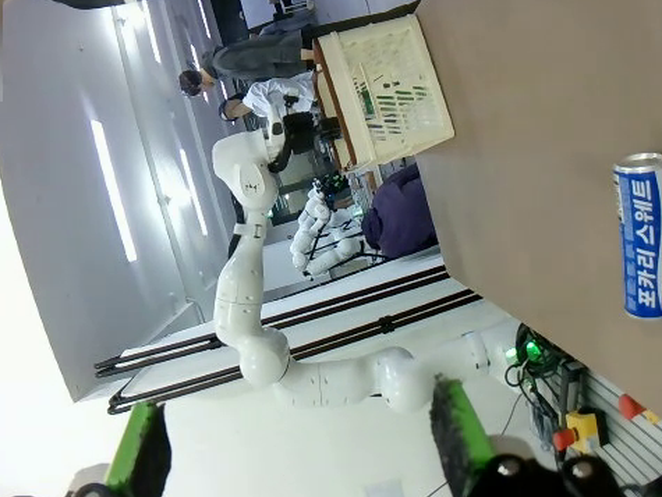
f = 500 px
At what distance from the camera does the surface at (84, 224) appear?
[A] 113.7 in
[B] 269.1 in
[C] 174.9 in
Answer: [A]
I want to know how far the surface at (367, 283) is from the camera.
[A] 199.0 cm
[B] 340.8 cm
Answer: [A]
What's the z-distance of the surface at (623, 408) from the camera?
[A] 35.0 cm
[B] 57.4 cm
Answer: [B]
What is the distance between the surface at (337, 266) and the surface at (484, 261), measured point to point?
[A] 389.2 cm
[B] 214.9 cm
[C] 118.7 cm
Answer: [B]
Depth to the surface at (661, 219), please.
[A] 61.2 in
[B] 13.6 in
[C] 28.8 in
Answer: [B]
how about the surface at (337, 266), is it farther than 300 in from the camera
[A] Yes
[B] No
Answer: [B]
